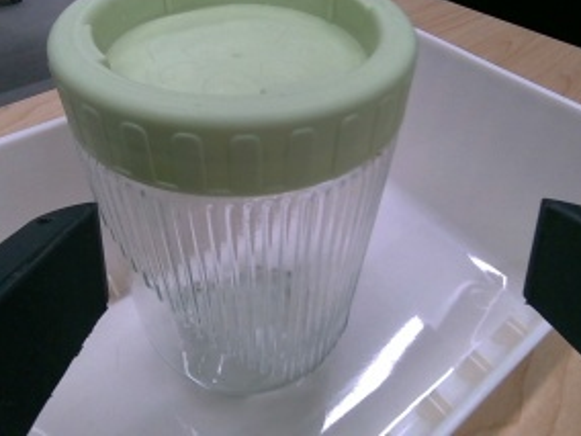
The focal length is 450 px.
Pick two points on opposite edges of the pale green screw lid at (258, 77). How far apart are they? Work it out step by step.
Physical size ≈ 6.7 cm
Opposite edges: (54, 77), (410, 77)
Apparent size = 410 - 54 = 356 px
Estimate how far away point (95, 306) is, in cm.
8.6
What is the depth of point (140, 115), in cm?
7.3
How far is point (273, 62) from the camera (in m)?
0.103
